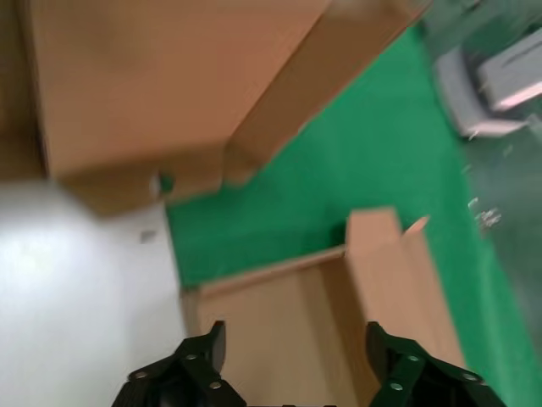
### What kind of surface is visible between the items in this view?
A bright green, cloth-like covering is visible, with a shiny white surface beside it.

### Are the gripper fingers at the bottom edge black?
Yes, they are black.

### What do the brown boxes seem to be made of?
Cardboard

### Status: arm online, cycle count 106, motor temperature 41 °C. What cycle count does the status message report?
The status message reports a cycle count of 106.

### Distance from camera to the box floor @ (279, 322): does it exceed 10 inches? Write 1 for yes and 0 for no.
1

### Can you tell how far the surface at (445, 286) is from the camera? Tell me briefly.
I'd estimate 21.0 inches.

